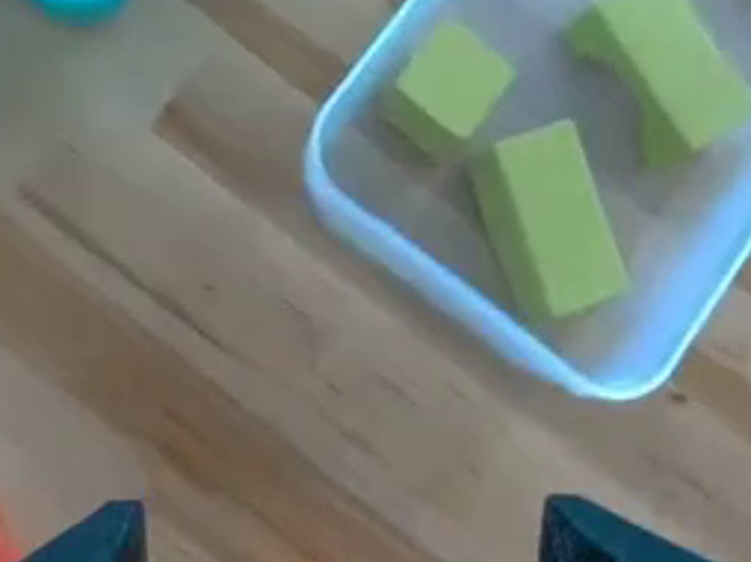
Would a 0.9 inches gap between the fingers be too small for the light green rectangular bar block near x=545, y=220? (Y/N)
Y
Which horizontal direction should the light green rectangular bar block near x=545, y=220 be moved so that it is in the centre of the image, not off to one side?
left
